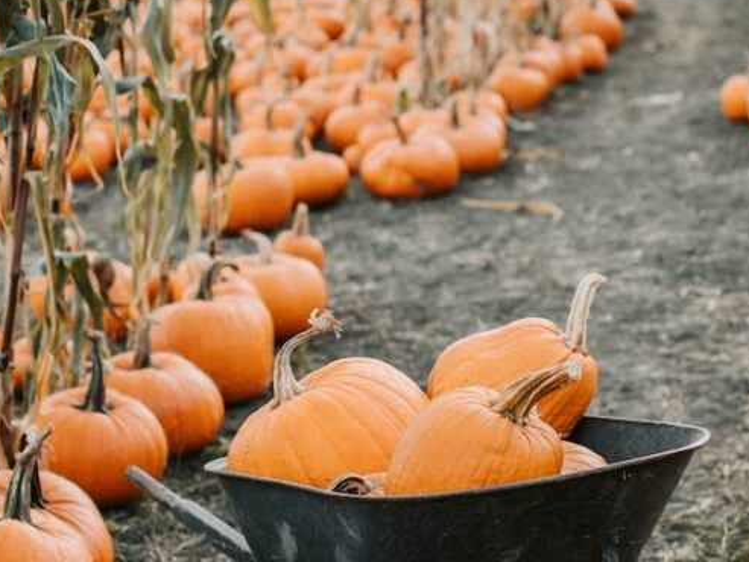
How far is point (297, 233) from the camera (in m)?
5.707
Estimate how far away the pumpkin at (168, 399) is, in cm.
427.3
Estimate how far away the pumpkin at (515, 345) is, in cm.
265.0
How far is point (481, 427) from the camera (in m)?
2.355
